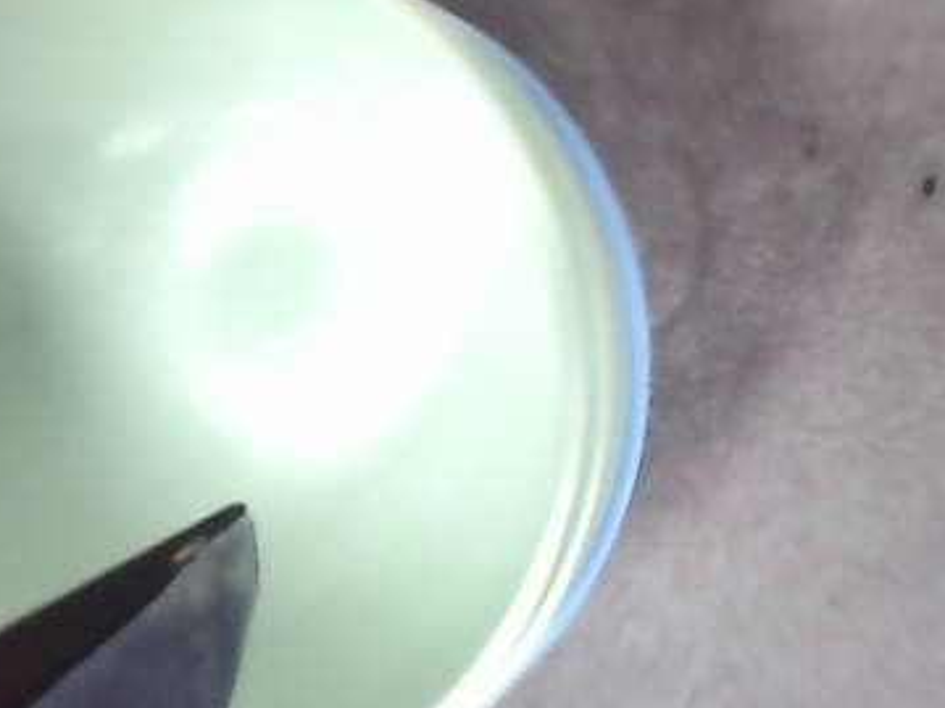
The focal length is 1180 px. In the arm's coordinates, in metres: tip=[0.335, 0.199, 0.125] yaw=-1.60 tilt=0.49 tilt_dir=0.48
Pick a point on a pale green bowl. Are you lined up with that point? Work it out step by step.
Pale green bowl: at (159, 219)
Going straight down, the gripper lands at: (745, 462)
Offset right in the picture ≈ -0.118 m
Offset up in the picture ≈ 0.049 m
Picture right, in the arm's axes = (cos(yaw), sin(yaw)) = (cos(-1.60), sin(-1.60)) = (-0.029, -1.000)
Picture up, in the arm's axes = (-sin(yaw), cos(yaw)) = (1.000, -0.029)
Move = offset right × picture right + offset up × picture up = -0.118 × (-0.029, -1.000) + 0.049 × (1.000, -0.029) = (0.052, 0.117) m
Target = tip + move = (0.335, 0.199) + (0.052, 0.117) = (0.387, 0.316) m
Length of the move = √(0.052² + 0.117²) = 0.128 m
Lined up (within 0.02 m)? 0.128 ≥ 0.02, so no
